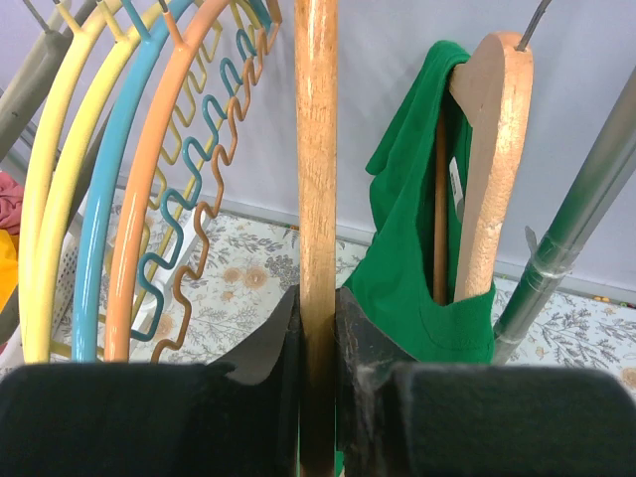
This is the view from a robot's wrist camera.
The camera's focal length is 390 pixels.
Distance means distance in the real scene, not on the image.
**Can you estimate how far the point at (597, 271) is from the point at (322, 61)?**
About 66.6cm.

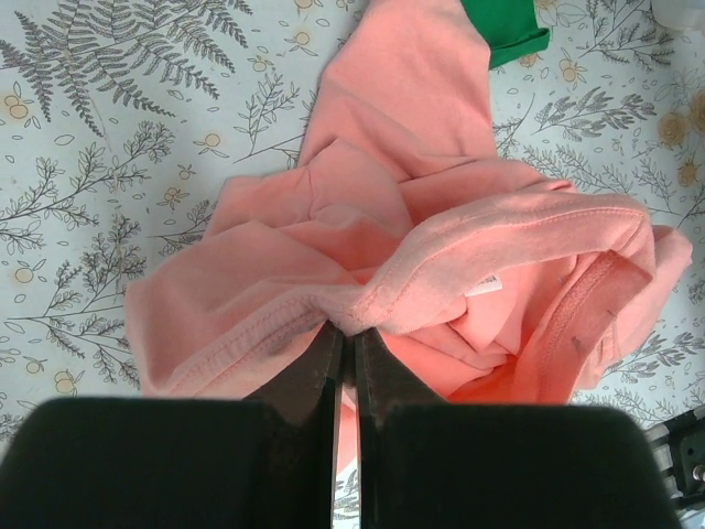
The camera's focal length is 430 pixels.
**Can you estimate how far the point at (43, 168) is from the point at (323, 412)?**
About 26.3cm.

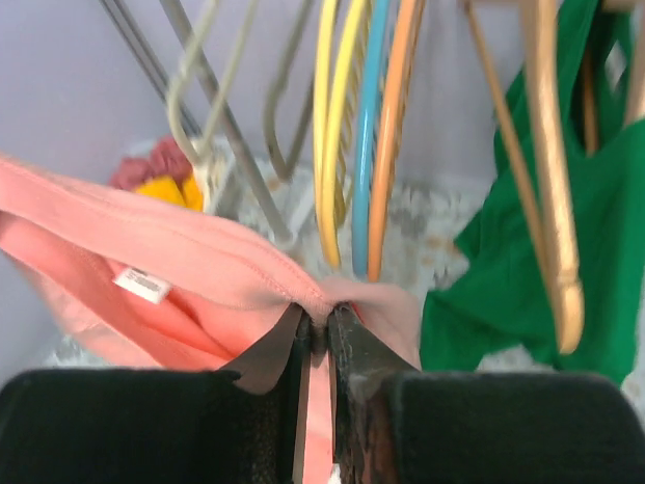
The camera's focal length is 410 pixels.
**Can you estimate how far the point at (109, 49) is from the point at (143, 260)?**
About 80.3cm.

